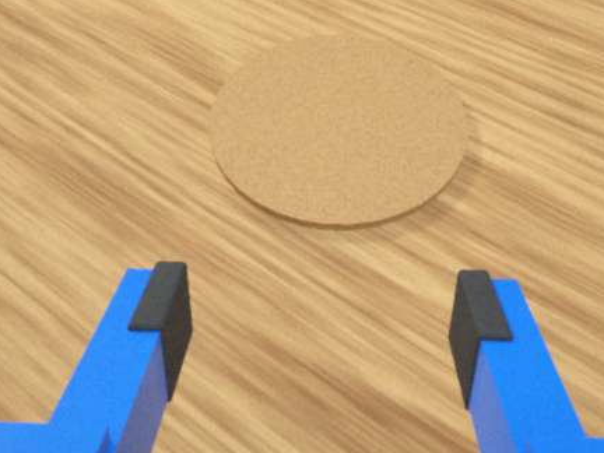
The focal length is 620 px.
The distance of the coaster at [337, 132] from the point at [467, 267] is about 72 mm.
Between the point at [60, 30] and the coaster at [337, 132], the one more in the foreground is the coaster at [337, 132].
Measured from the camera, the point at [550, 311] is 197 mm away.
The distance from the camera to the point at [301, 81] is 253 mm.
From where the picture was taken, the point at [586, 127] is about 241 mm away.
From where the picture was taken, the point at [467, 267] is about 207 mm away.
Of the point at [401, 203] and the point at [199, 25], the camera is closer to the point at [401, 203].
